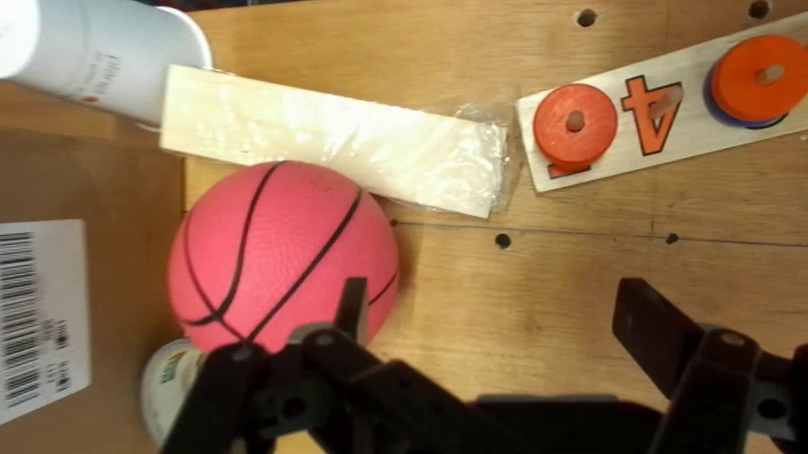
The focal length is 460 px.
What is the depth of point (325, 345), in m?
0.113
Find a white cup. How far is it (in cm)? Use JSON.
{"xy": [88, 49], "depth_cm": 25.1}
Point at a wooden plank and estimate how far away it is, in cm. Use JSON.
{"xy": [699, 136], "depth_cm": 23.2}
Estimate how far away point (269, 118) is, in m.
0.281
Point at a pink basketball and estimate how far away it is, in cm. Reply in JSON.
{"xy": [285, 232], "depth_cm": 19.9}
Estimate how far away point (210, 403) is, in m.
0.091
